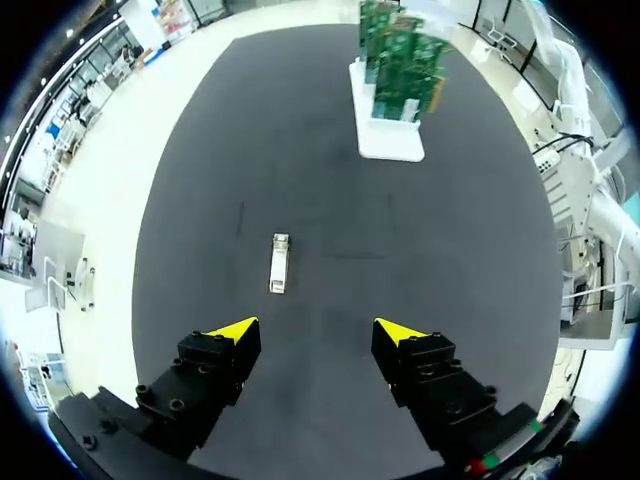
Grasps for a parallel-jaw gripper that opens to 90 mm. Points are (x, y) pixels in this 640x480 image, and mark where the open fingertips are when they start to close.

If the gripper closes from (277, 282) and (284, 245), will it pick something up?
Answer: No

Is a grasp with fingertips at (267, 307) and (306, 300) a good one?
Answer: No

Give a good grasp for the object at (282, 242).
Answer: [[262, 263], [299, 264]]

